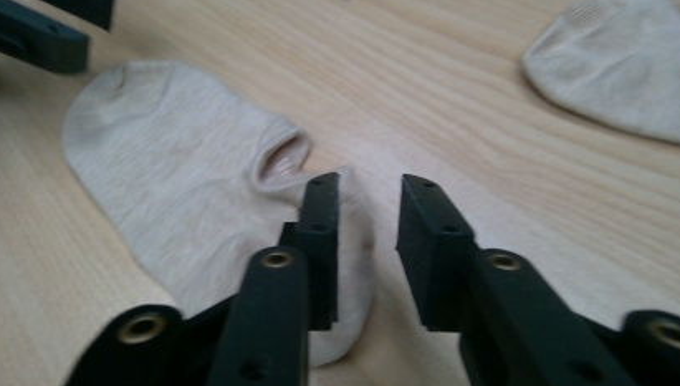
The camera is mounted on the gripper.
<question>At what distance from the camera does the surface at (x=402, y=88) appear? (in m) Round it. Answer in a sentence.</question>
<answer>The surface at (x=402, y=88) lies at roughly 0.17 meters from the camera.</answer>
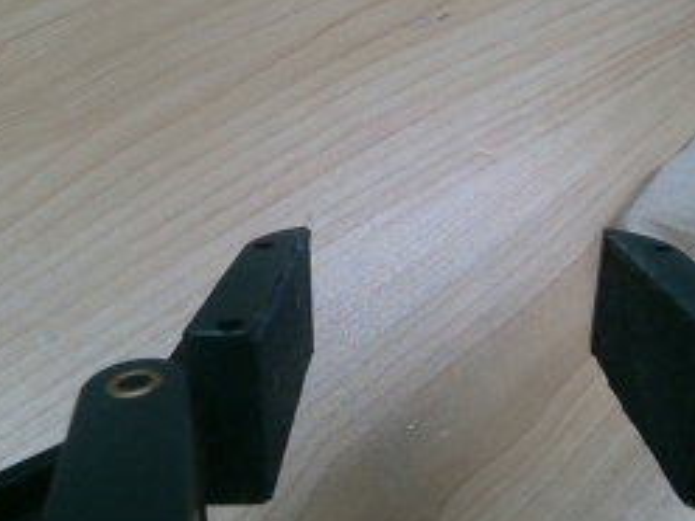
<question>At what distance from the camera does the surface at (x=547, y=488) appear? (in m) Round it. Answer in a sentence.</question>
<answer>The surface at (x=547, y=488) lies at roughly 0.13 meters from the camera.</answer>
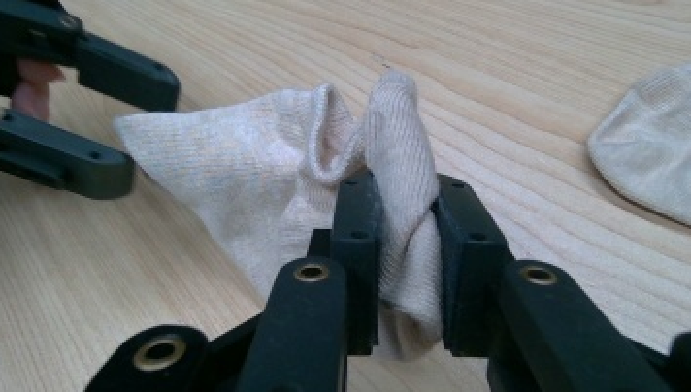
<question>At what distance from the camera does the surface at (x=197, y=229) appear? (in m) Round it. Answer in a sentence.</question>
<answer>The surface at (x=197, y=229) lies at roughly 0.18 meters from the camera.</answer>
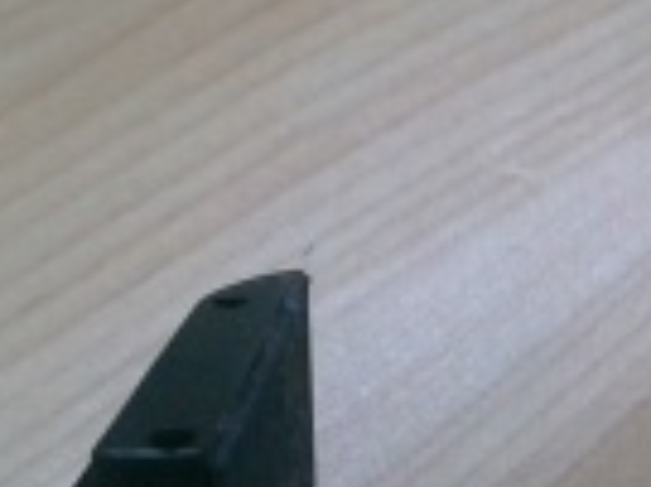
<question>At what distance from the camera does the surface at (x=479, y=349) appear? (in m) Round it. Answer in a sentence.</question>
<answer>The surface at (x=479, y=349) lies at roughly 0.16 meters from the camera.</answer>
